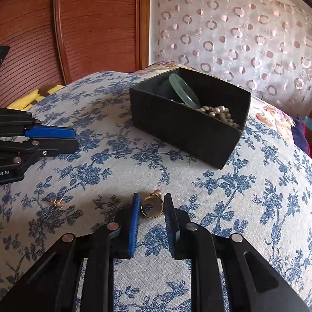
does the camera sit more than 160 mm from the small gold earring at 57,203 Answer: no
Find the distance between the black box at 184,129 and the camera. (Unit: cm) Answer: 14.7 cm
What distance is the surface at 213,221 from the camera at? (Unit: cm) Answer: 11.7 cm
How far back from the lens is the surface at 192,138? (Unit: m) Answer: 0.148 m
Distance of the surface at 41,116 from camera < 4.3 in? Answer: no
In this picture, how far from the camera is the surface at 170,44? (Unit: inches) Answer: 65.2 in
